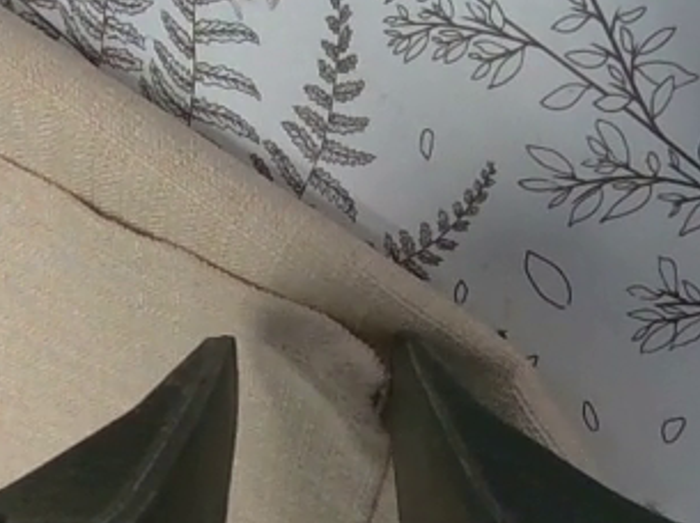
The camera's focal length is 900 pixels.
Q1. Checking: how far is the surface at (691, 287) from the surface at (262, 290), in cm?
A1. 7.1 centimeters

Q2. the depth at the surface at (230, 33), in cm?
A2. 16.1 centimeters

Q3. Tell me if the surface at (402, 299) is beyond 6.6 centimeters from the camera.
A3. Yes

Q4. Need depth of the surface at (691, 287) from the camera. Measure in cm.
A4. 13.7 centimeters

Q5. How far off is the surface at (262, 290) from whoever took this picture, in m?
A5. 0.161 meters

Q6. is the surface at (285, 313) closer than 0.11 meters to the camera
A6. No

